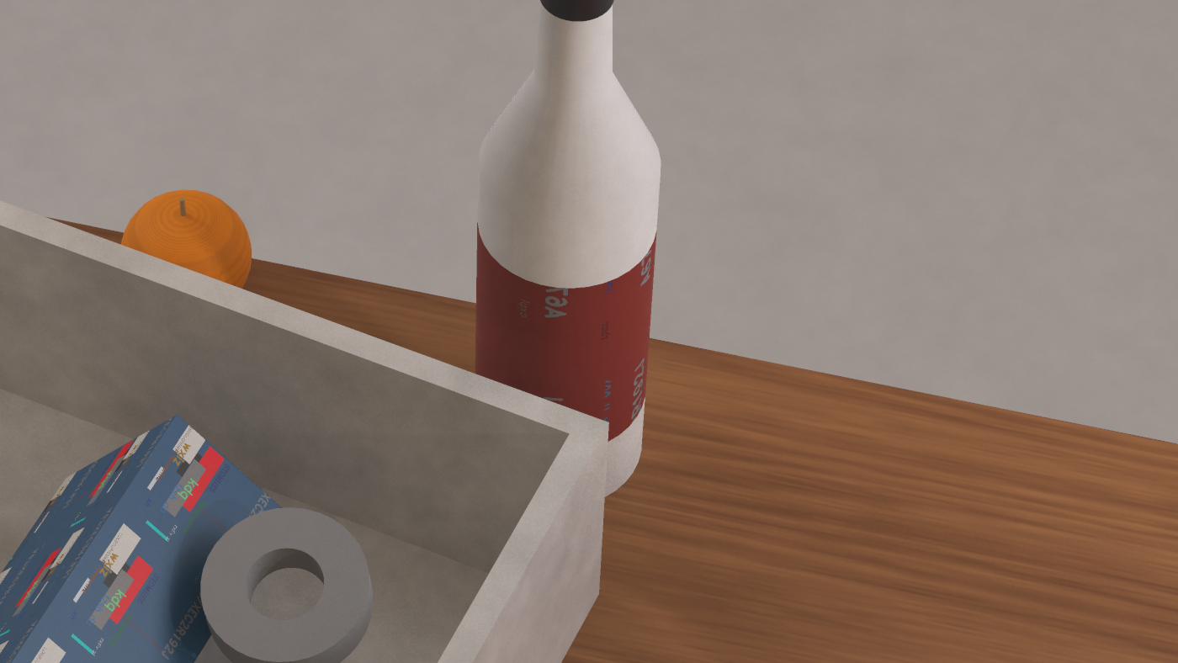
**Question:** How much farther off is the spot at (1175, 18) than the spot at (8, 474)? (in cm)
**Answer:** 154 cm

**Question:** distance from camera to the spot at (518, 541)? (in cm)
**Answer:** 154 cm

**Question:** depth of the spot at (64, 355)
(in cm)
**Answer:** 170 cm

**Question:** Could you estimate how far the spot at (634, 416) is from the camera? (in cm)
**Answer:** 169 cm

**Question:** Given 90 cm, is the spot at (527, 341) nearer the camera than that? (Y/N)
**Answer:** N

